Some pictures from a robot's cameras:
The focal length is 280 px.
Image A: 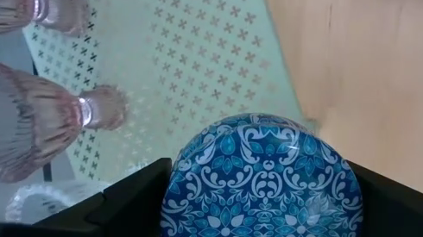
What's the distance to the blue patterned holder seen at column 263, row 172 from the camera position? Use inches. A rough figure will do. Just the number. 3
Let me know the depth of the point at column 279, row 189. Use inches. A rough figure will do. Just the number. 3
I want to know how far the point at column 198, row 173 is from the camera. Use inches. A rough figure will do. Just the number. 3
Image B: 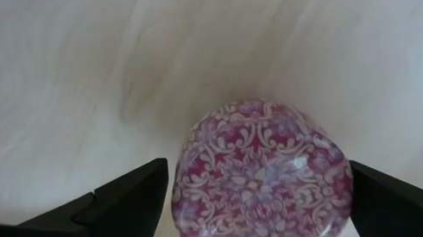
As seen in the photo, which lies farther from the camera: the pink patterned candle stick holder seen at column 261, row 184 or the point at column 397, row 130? point at column 397, row 130
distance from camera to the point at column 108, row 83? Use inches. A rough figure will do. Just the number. 5
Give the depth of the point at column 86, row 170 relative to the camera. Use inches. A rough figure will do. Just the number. 6
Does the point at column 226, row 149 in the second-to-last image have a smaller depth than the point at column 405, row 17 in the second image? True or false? True.
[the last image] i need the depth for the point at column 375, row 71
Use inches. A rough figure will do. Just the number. 5
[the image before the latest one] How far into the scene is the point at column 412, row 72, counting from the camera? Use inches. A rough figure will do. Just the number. 11
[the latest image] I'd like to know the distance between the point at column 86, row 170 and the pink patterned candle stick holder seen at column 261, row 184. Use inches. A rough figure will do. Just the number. 4
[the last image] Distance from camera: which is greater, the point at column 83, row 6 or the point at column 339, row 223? point at column 83, row 6
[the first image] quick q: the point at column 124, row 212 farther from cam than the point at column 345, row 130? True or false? False.
